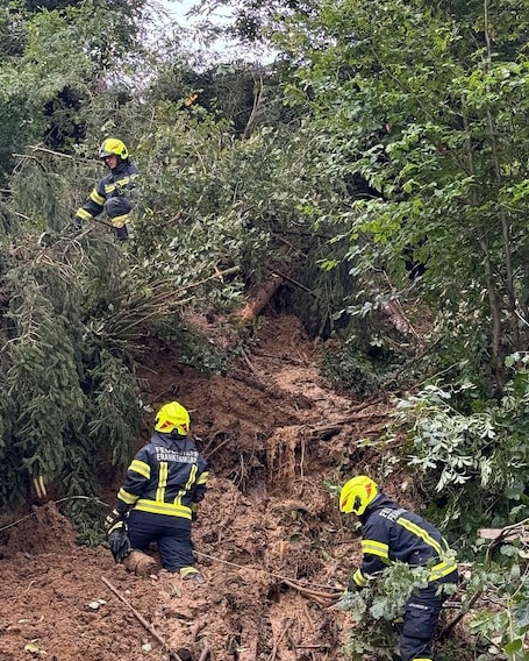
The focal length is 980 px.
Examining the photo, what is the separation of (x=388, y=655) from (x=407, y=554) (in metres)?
0.62

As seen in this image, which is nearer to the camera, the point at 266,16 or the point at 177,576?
the point at 177,576

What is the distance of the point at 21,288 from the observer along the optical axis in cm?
707

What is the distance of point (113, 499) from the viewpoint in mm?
7793

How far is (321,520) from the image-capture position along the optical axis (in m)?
7.85

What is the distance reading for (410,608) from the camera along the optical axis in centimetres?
566

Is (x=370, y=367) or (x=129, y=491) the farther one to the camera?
(x=370, y=367)

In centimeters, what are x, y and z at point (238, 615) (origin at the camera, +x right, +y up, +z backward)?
(-16, -182, -645)

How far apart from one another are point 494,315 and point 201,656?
136 inches

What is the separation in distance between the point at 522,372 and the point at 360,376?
12.3 feet

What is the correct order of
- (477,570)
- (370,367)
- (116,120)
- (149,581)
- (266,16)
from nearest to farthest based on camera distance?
(477,570), (149,581), (370,367), (116,120), (266,16)

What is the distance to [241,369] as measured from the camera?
1001cm

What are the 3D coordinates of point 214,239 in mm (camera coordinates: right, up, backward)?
(-441, 813, -8725)

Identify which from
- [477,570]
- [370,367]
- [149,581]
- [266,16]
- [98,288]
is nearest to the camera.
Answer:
[477,570]

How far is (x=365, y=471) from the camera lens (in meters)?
8.13

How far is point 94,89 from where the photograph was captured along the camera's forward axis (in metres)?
13.0

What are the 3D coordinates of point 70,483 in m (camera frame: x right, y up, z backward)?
(-1.42, -1.12, -7.41)

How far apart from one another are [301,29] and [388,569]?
5545mm

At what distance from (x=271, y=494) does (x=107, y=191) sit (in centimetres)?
297

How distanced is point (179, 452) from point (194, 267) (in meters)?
2.06

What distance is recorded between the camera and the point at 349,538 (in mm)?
7655

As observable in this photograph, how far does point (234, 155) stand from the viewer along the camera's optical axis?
32.5 feet

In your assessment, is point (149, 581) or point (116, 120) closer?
point (149, 581)
